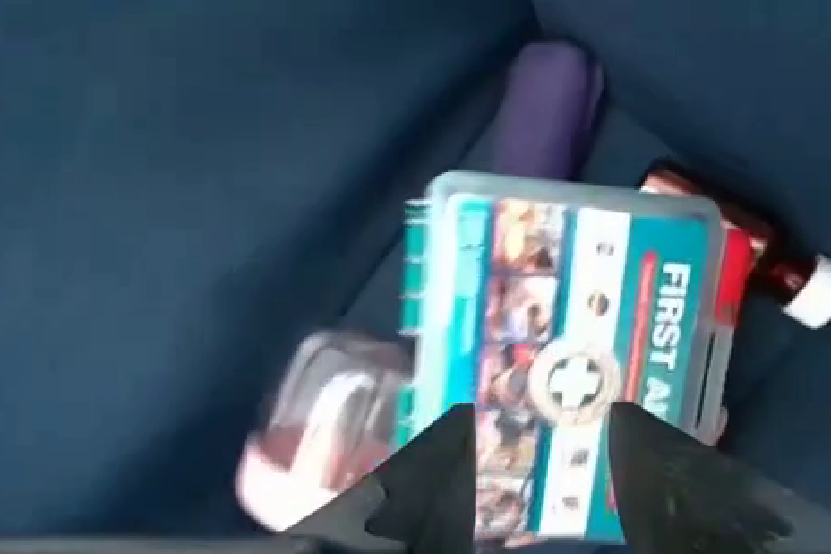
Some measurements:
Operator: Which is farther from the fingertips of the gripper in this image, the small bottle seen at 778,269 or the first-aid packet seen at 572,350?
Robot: The small bottle.
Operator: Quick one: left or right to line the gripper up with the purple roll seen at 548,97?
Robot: Right.
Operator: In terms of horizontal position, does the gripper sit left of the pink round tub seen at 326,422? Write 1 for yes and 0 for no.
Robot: 0
